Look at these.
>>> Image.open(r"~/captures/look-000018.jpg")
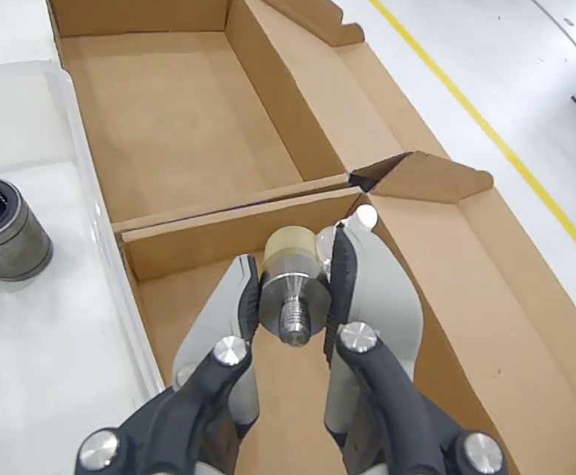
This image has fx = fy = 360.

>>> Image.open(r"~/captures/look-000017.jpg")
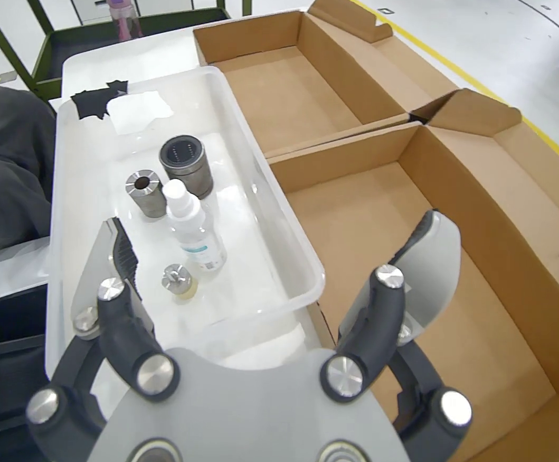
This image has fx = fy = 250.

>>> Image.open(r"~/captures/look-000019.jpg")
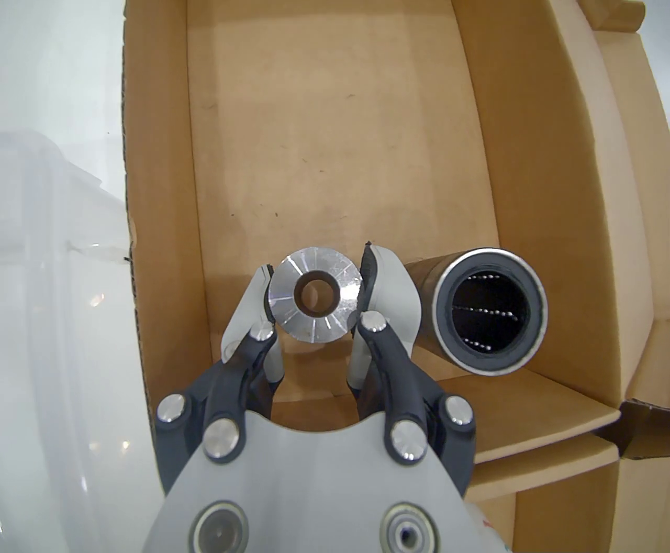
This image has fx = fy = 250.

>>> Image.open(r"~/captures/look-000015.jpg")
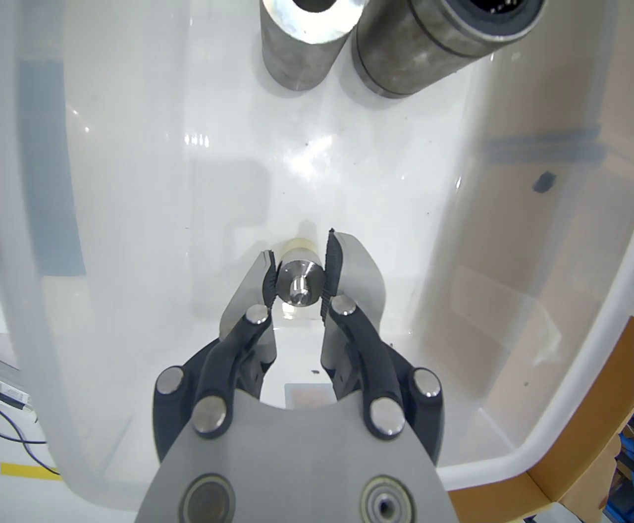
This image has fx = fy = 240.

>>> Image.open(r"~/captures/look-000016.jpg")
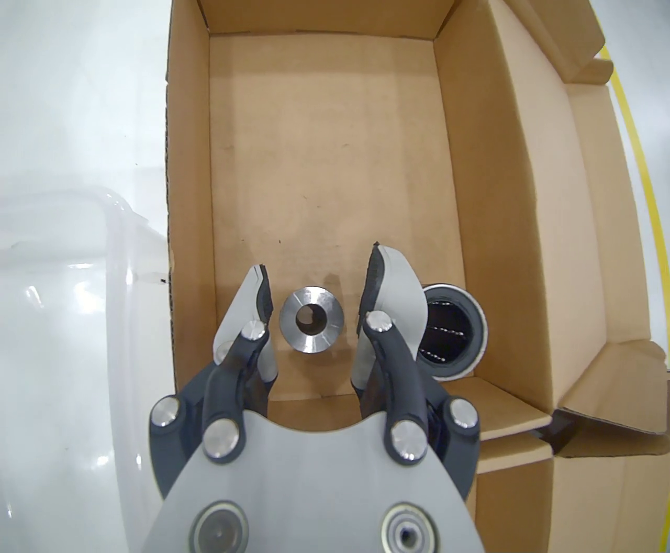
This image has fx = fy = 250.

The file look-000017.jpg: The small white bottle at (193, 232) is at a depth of 0.211 m.
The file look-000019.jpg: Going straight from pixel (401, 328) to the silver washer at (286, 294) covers 0.049 m.
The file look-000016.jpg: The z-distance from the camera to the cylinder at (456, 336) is 0.139 m.
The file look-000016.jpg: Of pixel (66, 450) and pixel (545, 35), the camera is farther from pixel (545, 35).
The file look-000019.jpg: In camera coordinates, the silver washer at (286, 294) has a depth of 0.107 m.
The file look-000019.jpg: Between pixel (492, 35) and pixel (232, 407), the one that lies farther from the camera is pixel (492, 35).
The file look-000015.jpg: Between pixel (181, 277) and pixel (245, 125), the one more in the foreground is pixel (245, 125).
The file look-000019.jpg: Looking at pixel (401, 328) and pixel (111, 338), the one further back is pixel (111, 338).
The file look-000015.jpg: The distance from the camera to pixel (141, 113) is 0.117 m.
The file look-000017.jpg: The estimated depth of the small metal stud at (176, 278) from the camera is 0.239 m.
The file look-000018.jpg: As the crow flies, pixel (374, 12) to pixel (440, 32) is 0.474 m.
